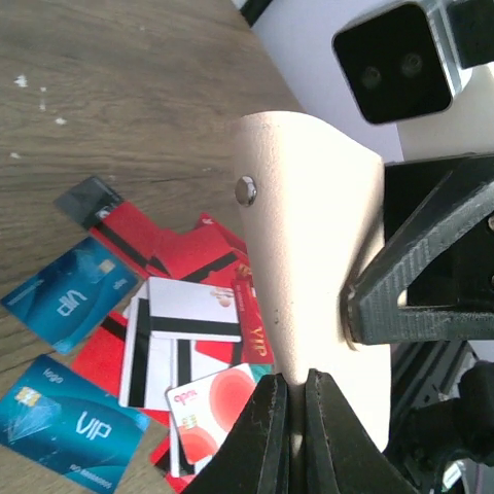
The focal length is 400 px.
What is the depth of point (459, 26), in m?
0.135
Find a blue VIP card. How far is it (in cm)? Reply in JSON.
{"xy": [56, 419], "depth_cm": 24.3}
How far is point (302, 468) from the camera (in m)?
0.080
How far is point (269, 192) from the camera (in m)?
0.083
